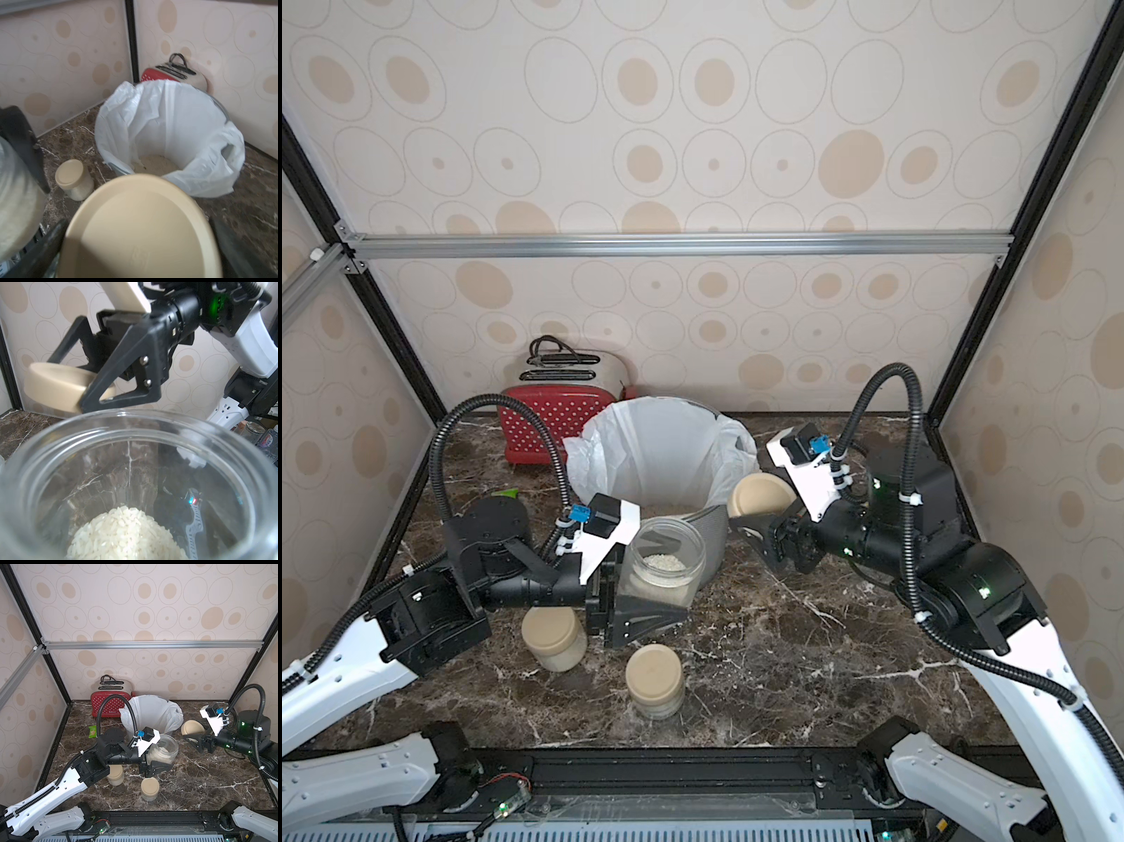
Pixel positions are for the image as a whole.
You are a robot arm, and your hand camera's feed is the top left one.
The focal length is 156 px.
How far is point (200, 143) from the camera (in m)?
0.381
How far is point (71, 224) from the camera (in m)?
0.081
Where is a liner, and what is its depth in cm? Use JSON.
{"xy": [170, 120], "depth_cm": 43.9}
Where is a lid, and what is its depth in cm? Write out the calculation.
Position in the image: (139, 229)
Opposite edges: (69, 226), (210, 226)
Size in the image = 210 - 69 = 141 px
True size ≈ 7.1 cm
Depth = focal length × true size / size in the image = 156 × 7.1 / 141 = 7.9 cm
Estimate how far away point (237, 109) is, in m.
0.607
